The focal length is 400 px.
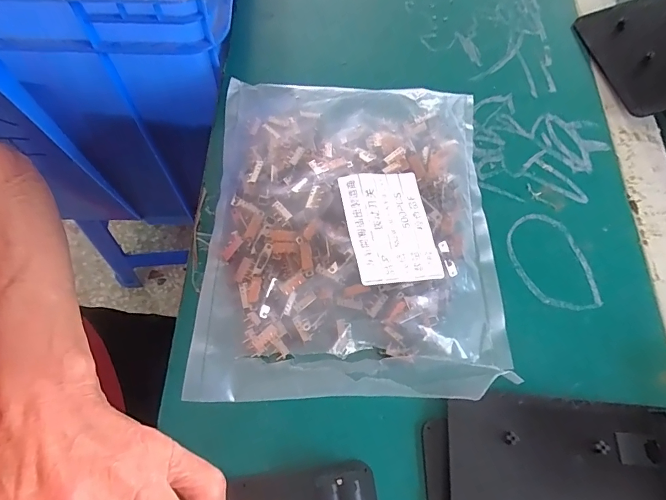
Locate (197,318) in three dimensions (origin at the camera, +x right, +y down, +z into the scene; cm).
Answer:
(-7.7, 3.9, 22.5)

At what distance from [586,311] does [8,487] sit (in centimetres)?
31.1

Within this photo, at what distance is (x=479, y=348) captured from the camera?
0.228 metres

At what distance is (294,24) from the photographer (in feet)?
1.156

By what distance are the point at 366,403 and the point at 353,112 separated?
0.178m

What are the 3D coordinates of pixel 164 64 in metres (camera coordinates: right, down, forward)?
(-0.130, -0.142, 0.305)

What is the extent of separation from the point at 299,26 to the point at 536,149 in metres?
0.222

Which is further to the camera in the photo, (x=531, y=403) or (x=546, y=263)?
(x=546, y=263)

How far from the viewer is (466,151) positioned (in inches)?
11.19

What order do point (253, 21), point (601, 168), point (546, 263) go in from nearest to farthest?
point (546, 263), point (601, 168), point (253, 21)

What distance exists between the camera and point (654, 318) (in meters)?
0.257

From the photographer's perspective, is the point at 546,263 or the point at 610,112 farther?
the point at 610,112

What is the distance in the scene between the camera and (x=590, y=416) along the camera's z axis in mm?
218

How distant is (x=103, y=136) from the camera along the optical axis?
40.0cm

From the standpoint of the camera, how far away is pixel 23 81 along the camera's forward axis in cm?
32.6

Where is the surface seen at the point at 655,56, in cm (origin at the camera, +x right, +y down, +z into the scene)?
(25.2, -15.2, 32.8)

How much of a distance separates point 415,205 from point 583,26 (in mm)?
255

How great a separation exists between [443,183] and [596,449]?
0.542 ft

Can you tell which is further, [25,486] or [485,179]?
[485,179]

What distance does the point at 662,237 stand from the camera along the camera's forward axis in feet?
0.927

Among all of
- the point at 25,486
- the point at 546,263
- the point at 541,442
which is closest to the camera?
the point at 25,486

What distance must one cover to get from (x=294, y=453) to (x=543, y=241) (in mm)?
206

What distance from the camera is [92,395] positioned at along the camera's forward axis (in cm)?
20.7
